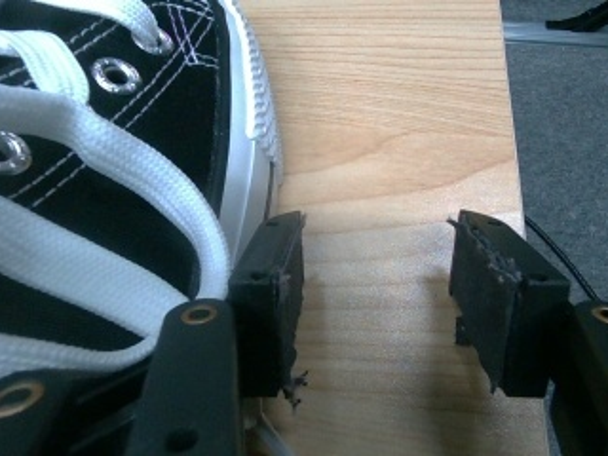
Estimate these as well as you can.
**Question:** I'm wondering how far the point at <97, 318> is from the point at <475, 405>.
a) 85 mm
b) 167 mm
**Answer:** a)

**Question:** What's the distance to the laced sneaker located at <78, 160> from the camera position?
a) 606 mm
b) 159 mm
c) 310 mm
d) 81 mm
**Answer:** d)

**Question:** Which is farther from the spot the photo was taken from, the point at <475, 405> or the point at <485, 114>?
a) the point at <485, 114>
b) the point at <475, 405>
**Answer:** a)

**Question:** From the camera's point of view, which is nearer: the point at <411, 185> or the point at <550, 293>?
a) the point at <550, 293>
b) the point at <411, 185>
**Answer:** a)

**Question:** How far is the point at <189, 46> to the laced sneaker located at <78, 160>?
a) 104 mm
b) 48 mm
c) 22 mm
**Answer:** b)

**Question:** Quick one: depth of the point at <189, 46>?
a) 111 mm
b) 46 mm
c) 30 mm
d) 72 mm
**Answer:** a)

